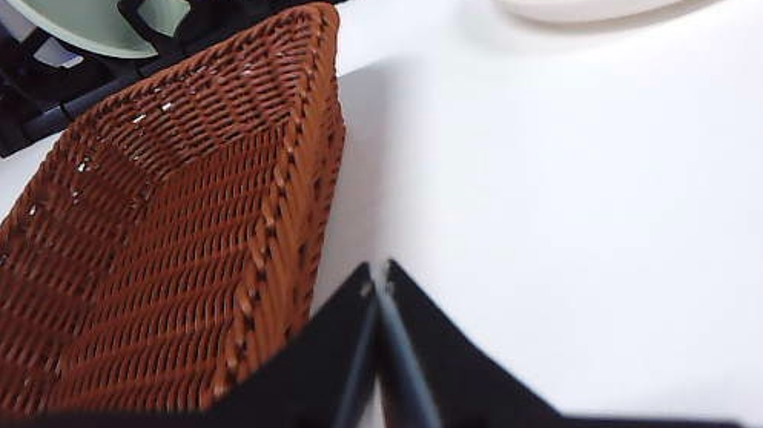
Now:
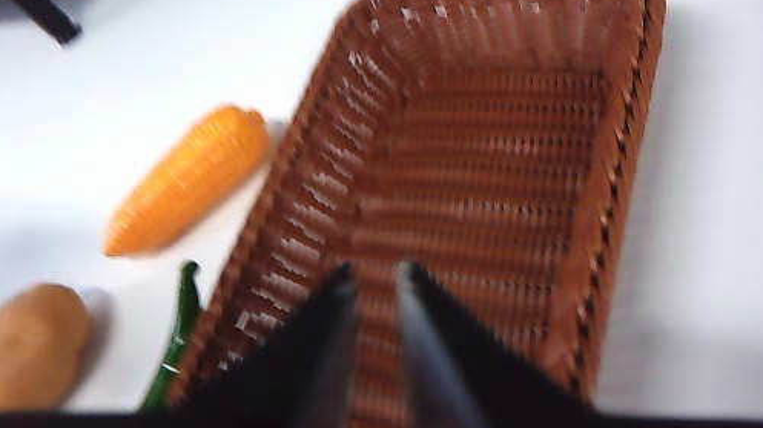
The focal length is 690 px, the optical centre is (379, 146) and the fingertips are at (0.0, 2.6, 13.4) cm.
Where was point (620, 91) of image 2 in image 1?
[299, 93]
